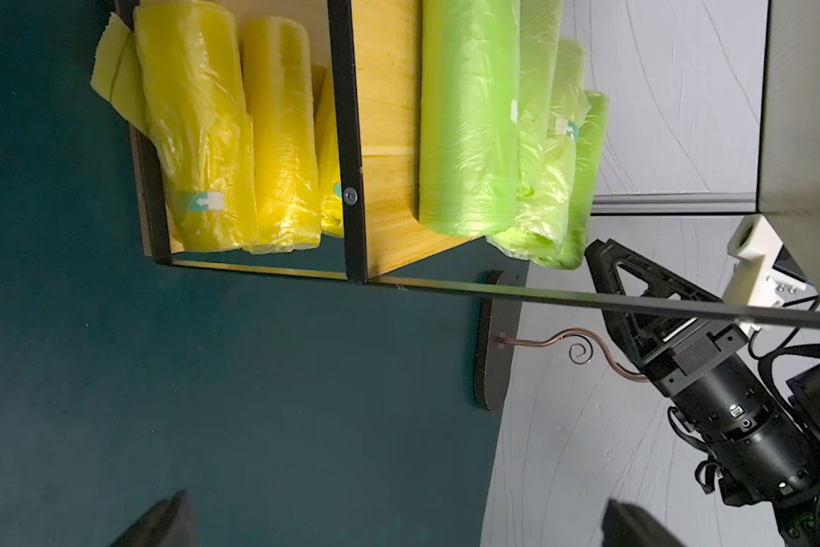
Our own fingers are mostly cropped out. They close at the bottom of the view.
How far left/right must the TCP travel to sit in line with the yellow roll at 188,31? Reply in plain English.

Estimate: 111 mm to the left.

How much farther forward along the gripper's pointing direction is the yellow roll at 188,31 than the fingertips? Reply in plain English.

Still 213 mm.

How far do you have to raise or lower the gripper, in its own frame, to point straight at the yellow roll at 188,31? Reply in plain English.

A correction of 75 mm up.

